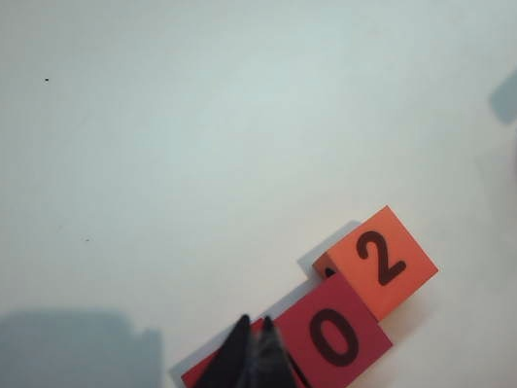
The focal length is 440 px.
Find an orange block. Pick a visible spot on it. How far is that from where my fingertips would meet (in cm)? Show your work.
Where the fingertips would meet: at (254, 333), depth ≈ 9.5 cm
Orange block: at (379, 258), depth ≈ 26.6 cm
Ahead = object depth - fingertip depth = 26.6 - 9.5 = 17.1 cm
Right of the fingertips ≈ 5.8 cm
Down from the fingertips ≈ 2.3 cm
Straight-line distance = sqrt(ahead^2 + right^2 + down^2) = sqrt(17.1^2 + 5.8^2 + 2.3^2) = 18.2 cm
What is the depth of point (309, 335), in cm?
24.4
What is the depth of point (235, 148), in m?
0.336
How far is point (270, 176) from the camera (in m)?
0.331
